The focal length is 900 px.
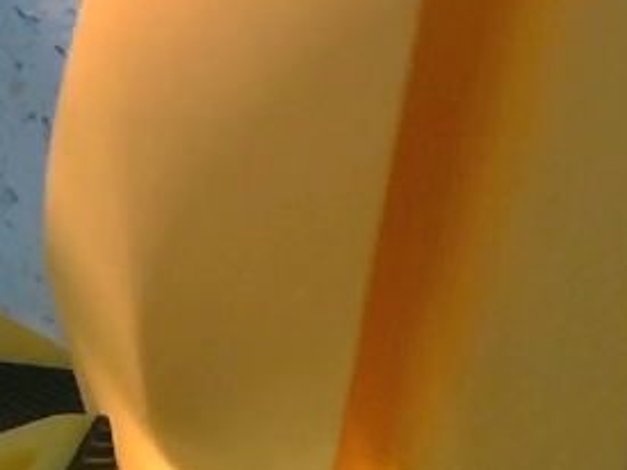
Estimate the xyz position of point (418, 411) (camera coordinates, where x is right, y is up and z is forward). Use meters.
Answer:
(0.009, -0.015, 0.082)

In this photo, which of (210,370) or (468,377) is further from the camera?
(210,370)

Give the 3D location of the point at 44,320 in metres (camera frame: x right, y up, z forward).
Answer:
(-0.048, -0.015, 0.160)

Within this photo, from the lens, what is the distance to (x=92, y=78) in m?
0.097

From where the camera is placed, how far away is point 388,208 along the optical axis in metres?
0.078

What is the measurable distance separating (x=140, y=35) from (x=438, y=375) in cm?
4.4

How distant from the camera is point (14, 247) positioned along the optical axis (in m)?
0.159

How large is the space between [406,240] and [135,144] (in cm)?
3.3

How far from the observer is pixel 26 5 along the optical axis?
131mm

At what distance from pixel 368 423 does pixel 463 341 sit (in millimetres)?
16

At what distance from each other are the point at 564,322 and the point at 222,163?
3.6 cm

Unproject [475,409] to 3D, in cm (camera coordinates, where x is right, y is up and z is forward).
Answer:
(1.3, -1.4, 7.6)

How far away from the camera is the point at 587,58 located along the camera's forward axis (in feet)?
0.210

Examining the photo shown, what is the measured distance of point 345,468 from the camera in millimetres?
92

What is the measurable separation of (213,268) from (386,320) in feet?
0.066

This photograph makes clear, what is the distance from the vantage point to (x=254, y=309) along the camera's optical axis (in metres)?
0.091

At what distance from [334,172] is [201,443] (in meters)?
0.039

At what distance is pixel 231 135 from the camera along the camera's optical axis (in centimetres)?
8.6

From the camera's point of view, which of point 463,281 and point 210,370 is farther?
point 210,370

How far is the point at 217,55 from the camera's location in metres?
0.084
